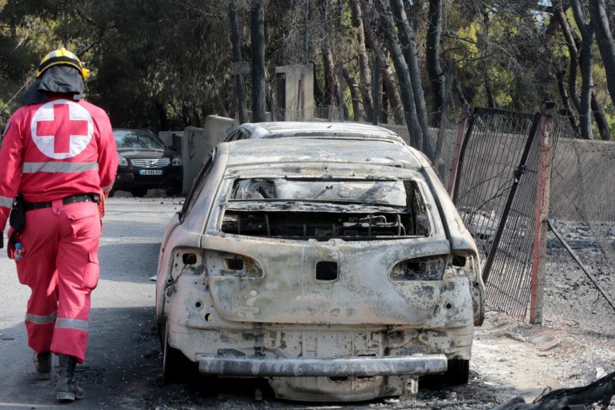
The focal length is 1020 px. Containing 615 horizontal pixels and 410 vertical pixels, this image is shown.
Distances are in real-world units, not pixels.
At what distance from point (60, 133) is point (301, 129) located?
210cm

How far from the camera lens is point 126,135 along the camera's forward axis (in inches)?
949

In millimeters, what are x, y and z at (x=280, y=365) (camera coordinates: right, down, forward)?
(-137, 810, 5162)

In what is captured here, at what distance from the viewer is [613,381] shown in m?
3.39

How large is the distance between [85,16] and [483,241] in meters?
28.5

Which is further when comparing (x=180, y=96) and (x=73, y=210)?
(x=180, y=96)

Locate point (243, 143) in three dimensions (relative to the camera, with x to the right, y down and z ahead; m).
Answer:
(-0.41, -0.40, 6.56)

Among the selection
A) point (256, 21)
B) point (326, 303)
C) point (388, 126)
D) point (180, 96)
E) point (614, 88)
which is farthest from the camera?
point (180, 96)

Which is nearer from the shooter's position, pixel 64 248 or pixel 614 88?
pixel 64 248

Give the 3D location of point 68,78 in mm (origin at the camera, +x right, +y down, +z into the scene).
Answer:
(-1377, -727, 5837)

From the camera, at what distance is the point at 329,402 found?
5.66 metres

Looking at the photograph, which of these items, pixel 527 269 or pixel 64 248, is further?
pixel 527 269

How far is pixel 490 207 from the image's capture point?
925cm

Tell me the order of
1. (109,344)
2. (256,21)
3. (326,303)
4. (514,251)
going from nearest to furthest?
1. (326,303)
2. (109,344)
3. (514,251)
4. (256,21)

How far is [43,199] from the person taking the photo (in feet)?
18.7

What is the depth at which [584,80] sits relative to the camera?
21.1 metres

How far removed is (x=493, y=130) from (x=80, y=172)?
170 inches

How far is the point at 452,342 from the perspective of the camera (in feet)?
17.9

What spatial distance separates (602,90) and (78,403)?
33217mm

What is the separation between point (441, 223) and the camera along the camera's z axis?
5.62 meters

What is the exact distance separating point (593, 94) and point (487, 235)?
1926 cm

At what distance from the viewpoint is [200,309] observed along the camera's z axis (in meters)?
5.29

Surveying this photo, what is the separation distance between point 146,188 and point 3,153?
56.7 feet
